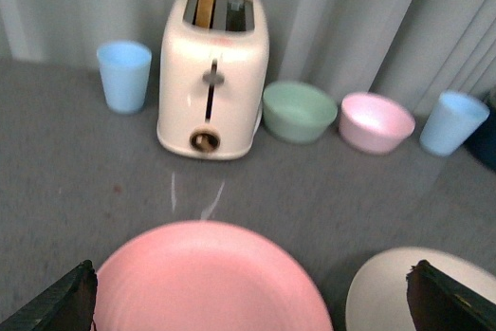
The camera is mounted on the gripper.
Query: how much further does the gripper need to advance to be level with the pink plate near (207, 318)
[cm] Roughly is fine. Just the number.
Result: 18
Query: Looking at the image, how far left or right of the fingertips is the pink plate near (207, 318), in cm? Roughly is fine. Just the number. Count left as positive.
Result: 2
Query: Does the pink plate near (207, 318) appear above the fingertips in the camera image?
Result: no
